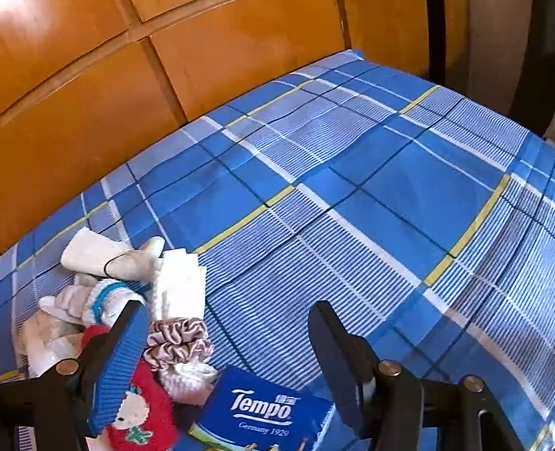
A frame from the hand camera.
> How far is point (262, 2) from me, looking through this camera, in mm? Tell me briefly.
Close to 407 mm.
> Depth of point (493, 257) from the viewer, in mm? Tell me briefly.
Depth: 209 mm.
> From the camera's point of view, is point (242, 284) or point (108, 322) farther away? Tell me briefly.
Farther: point (242, 284)
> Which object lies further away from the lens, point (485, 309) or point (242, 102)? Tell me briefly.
It's point (242, 102).
